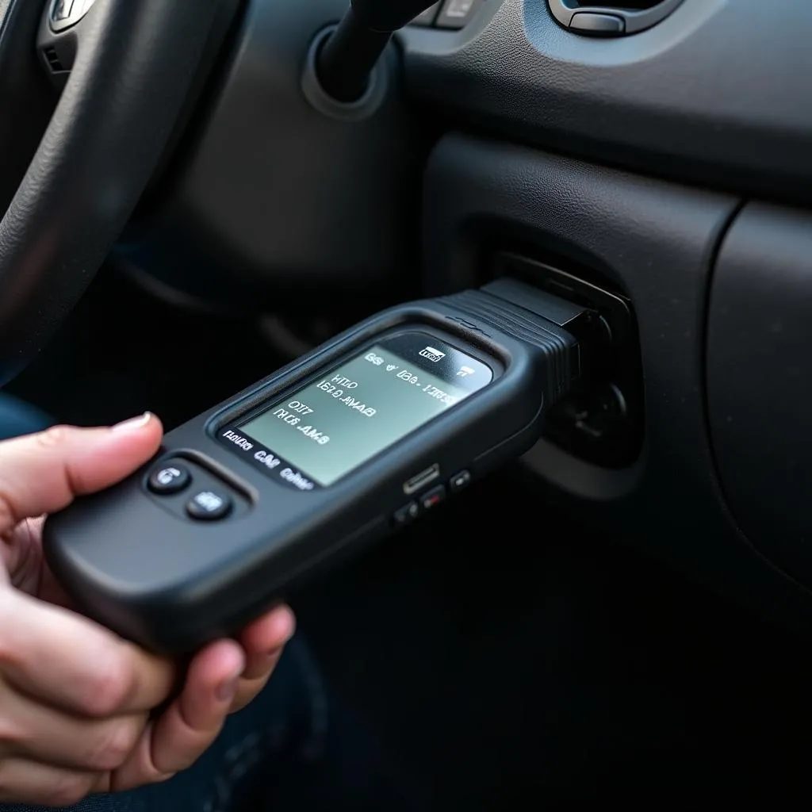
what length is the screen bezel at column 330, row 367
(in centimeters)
Best guess, 8.4 cm.
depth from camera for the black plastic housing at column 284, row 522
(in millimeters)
The black plastic housing at column 284, row 522 sits about 416 mm away.
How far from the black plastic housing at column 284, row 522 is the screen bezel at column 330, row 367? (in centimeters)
Best guess: 8.4 cm.
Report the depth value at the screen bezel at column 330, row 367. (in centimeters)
Roughly 48.8 cm from the viewpoint.
